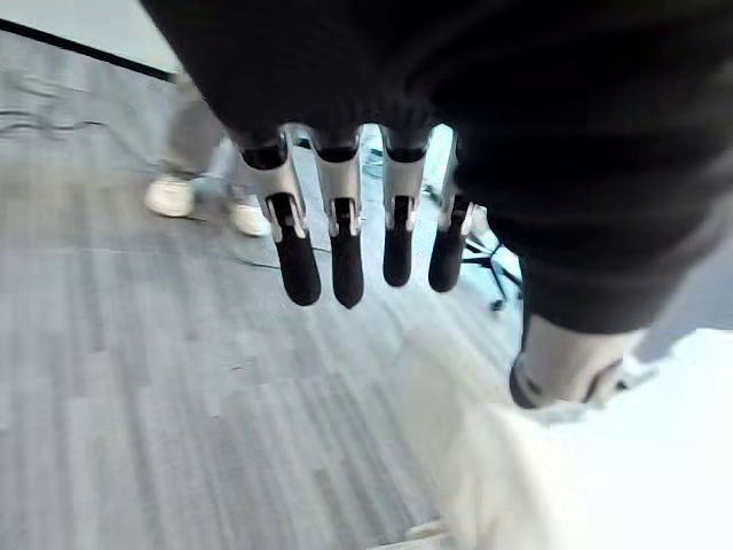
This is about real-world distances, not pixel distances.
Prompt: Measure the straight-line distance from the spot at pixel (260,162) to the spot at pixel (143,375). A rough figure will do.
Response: Approx. 78 centimeters.

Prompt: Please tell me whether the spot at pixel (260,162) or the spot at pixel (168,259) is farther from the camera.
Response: The spot at pixel (168,259).

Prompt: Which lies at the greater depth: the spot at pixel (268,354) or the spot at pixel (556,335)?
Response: The spot at pixel (268,354).

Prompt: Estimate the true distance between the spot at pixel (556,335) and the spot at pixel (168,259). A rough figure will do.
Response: Approx. 111 centimeters.

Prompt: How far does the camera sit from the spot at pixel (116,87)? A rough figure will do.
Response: Approx. 159 centimeters.

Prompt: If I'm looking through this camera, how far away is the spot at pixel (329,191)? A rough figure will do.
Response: Approx. 14 centimeters.

